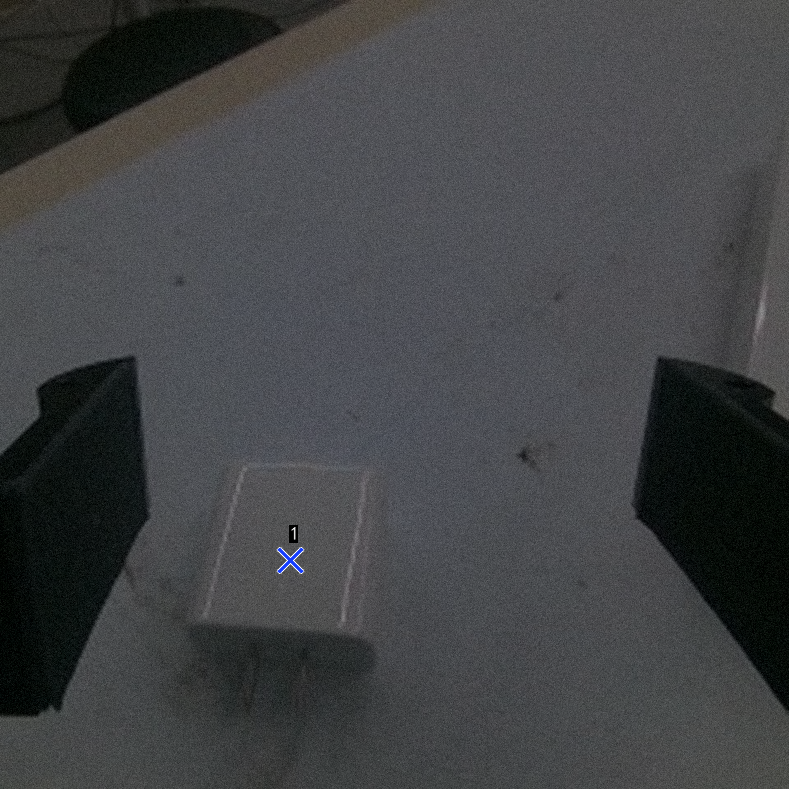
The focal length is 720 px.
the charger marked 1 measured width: 4.4cm
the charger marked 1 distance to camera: 17.9cm
